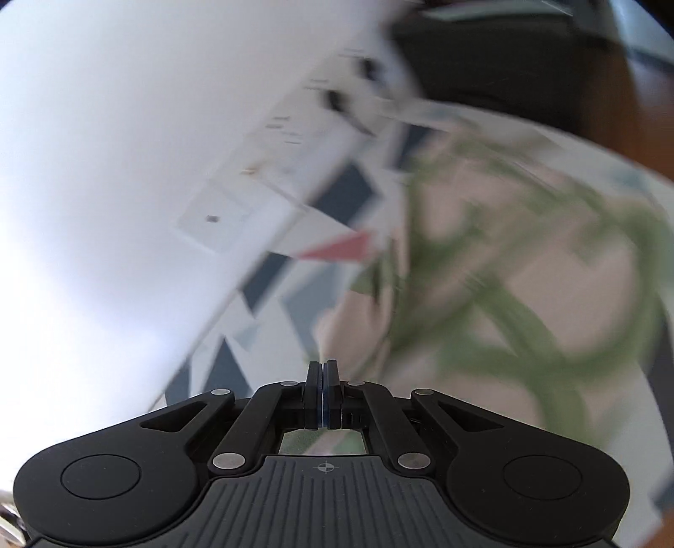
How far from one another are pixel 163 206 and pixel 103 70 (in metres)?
0.23

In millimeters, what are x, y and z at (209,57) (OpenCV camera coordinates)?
(-152, -318, 319)

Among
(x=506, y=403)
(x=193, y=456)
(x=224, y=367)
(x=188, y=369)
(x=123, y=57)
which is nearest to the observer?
(x=193, y=456)

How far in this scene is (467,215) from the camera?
11.88 inches

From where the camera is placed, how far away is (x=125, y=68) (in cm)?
27.5

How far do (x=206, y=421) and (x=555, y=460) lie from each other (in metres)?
0.08

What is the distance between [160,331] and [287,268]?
27.0cm

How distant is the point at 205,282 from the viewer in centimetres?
50.8

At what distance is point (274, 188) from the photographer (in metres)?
0.47

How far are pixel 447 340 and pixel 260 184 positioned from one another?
13.75 inches

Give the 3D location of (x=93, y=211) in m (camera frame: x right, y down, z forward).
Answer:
(-0.333, -0.118, 0.362)

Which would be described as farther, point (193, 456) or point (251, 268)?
point (251, 268)

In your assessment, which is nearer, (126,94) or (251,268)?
(126,94)

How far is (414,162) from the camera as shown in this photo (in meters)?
0.38

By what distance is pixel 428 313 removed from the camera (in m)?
0.29

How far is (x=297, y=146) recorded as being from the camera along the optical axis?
44.5cm

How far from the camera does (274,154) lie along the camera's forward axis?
1.438 feet

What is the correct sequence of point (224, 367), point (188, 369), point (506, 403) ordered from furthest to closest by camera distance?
point (188, 369) → point (224, 367) → point (506, 403)

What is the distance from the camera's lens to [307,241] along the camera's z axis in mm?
454

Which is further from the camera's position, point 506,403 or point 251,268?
point 251,268

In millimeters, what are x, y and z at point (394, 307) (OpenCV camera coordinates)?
(71, 15, 305)

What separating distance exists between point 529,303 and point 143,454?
0.27m

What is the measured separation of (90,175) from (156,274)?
194 millimetres
